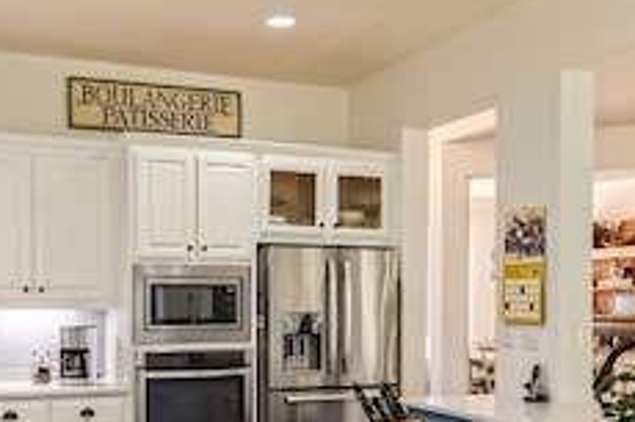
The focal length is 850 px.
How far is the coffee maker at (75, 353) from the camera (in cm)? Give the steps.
Endpoints: (75, 325), (75, 380)
Real size ≈ 31.8 cm
Size in pixels = 380 - 325 = 55 px
Distance = focal length * real size / size in pixels = 850 * 31.8 / 55 = 491.5 cm
